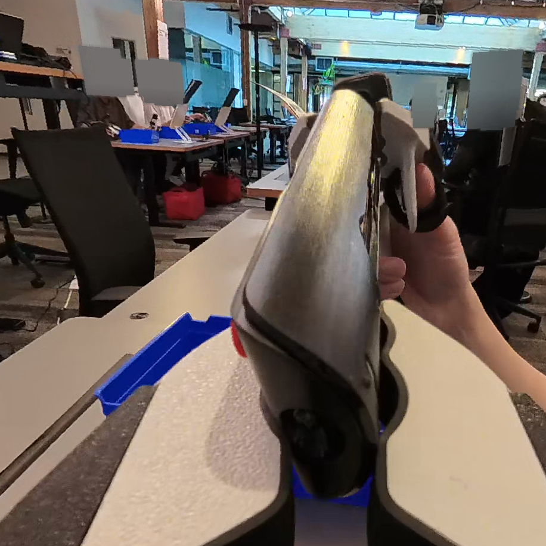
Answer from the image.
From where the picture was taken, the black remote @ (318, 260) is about 8.6cm away.
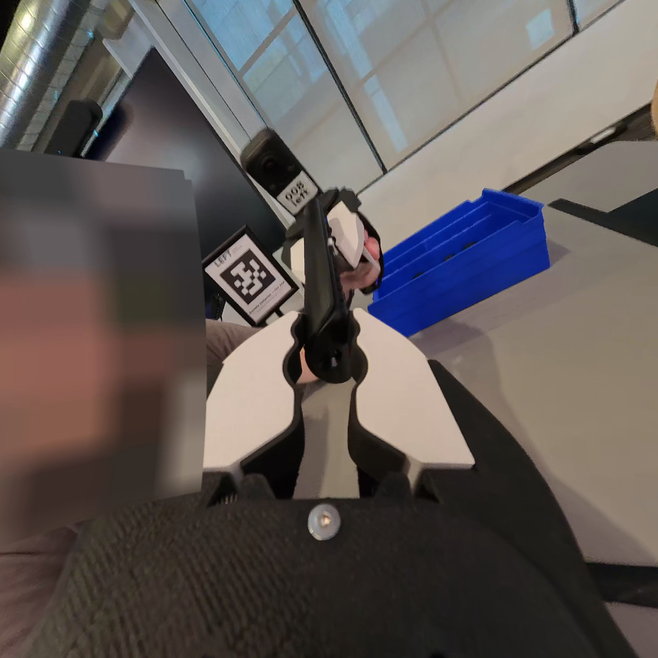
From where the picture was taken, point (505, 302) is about 42.8cm away.
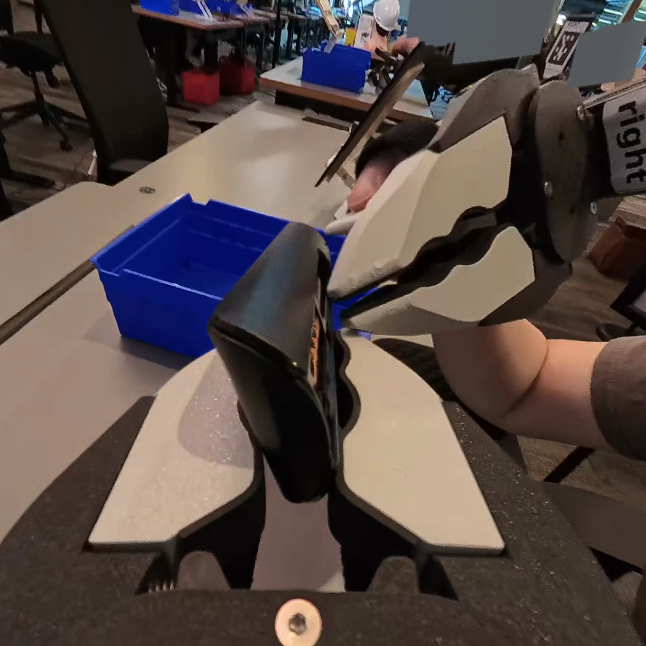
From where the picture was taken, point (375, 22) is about 354.6cm away.
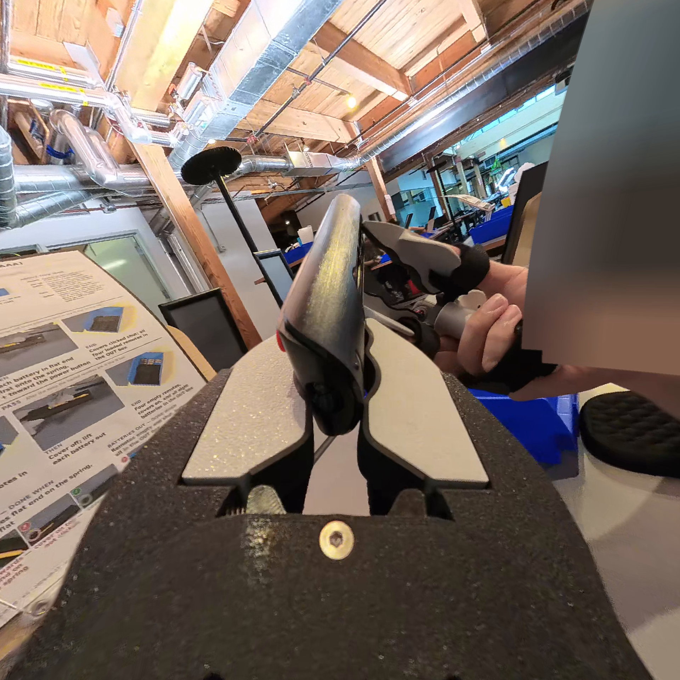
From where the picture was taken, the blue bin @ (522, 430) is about 33.2cm away.
